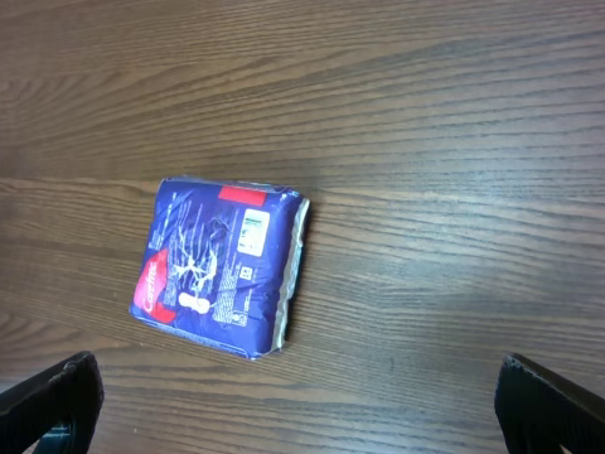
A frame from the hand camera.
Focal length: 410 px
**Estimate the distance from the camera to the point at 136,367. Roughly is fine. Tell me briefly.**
Roughly 40 cm.

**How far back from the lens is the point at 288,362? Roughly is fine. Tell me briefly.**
It's about 34 cm away.

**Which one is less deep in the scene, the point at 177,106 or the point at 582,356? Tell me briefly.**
I'd say the point at 582,356.

